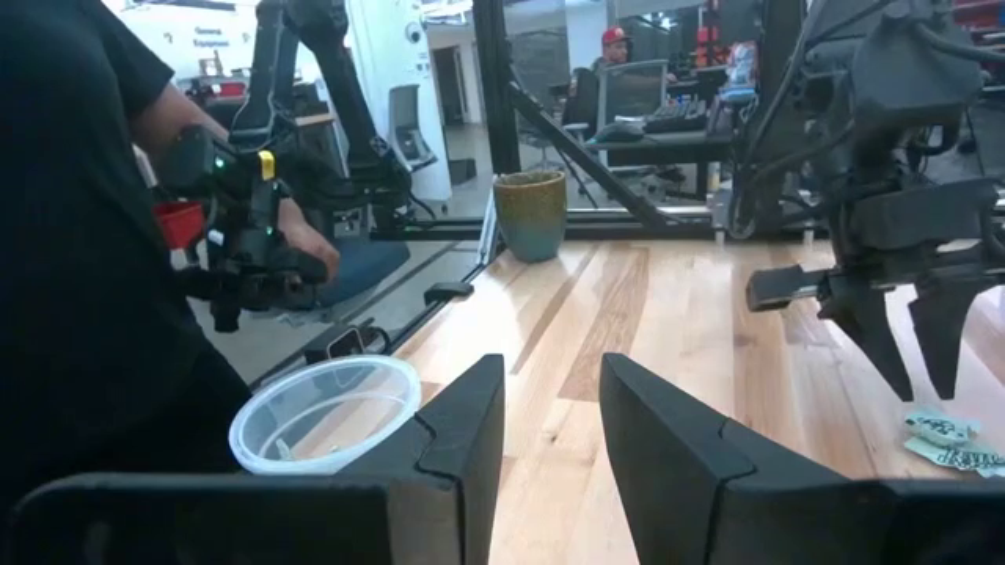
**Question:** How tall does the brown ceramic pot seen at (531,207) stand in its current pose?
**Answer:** ~11.1cm

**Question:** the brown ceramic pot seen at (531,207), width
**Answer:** ~9.2cm

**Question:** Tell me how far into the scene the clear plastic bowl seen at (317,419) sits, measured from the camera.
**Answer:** ~33.2cm

